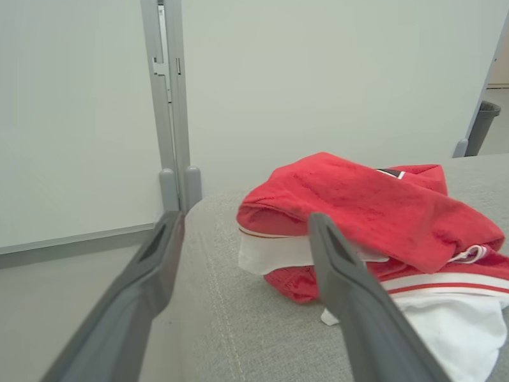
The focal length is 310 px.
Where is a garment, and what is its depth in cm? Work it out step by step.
Pixel: (426, 242)
Edges: (269, 178), (501, 310)
Span in pixels = √((501 − 269)² + (310 − 178)²) = 267 px
True span ≈ 19.5 cm
Distance from the camera = focal length × true span / span in pixels = 310 × 19.5 / 267 = 22.6 cm
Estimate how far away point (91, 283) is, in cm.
78.0
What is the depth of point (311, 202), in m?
0.22
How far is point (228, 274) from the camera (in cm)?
33.8
